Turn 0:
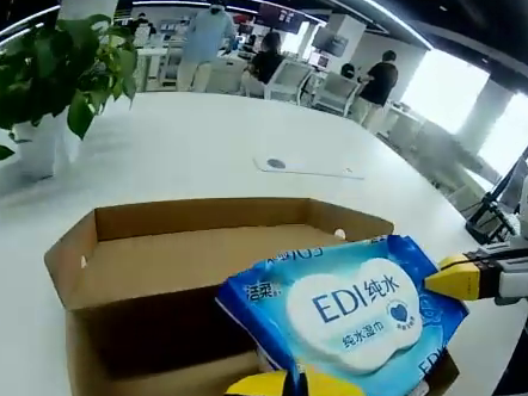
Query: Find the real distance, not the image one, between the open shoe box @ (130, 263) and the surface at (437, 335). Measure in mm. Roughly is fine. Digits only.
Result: 255
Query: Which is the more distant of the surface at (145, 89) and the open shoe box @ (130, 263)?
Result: surface at (145, 89)
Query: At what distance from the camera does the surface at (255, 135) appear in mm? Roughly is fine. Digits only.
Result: 653
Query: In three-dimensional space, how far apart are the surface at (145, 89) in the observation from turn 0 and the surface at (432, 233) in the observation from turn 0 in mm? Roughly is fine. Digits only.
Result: 3298
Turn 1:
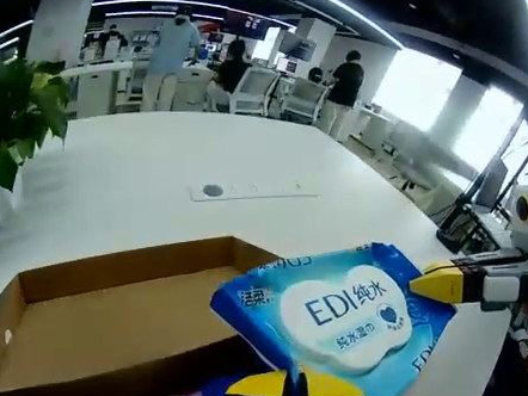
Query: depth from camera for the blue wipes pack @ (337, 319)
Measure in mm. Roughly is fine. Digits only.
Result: 125
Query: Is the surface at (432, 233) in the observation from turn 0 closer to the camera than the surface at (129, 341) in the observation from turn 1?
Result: nope
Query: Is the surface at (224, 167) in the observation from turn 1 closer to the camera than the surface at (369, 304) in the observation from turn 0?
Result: nope
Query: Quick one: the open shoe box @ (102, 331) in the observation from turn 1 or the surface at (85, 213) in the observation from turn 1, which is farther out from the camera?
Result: surface at (85, 213) in the observation from turn 1
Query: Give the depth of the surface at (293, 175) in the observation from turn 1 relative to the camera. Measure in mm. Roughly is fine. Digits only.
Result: 651
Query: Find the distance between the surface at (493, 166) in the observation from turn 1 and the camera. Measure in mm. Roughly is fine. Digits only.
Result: 661
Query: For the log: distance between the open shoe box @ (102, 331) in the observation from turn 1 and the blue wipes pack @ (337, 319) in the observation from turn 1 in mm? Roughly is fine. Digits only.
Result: 193
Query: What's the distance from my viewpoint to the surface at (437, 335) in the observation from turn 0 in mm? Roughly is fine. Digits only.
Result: 128
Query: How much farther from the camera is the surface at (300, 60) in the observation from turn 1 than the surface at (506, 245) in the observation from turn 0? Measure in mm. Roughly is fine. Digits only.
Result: 3155
